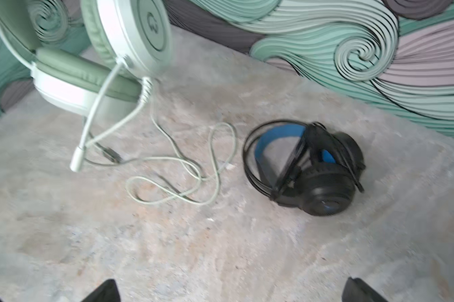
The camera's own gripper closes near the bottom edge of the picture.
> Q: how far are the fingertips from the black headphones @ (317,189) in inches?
12.0 inches.
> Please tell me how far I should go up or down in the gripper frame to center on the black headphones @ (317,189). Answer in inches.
4.5 inches down.
